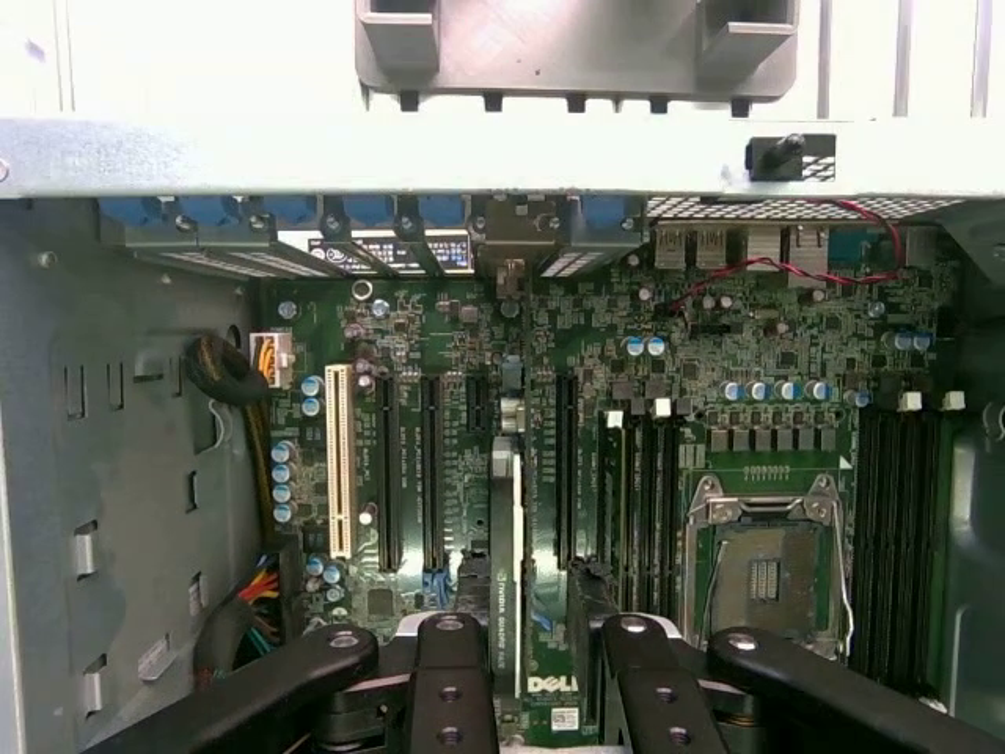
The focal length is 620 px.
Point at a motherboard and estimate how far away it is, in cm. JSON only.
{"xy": [702, 503], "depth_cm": 29.0}
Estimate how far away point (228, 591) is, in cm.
25.3
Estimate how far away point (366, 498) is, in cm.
28.5
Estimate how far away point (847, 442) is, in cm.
29.1
